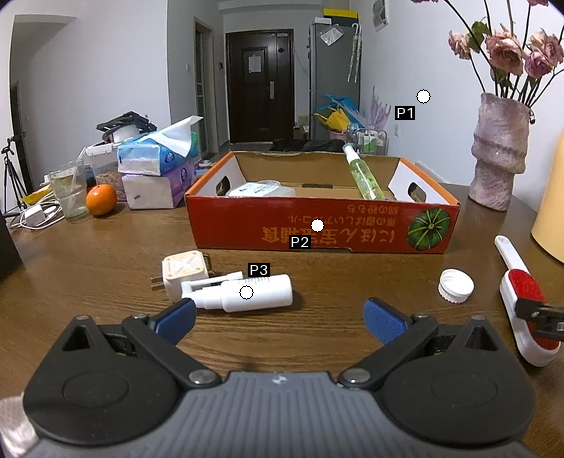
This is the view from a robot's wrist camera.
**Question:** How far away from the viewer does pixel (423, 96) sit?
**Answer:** Around 116.7 cm.

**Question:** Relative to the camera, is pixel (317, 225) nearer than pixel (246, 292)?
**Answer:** No.

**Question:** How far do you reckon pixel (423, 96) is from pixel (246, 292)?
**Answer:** Around 150.4 cm.

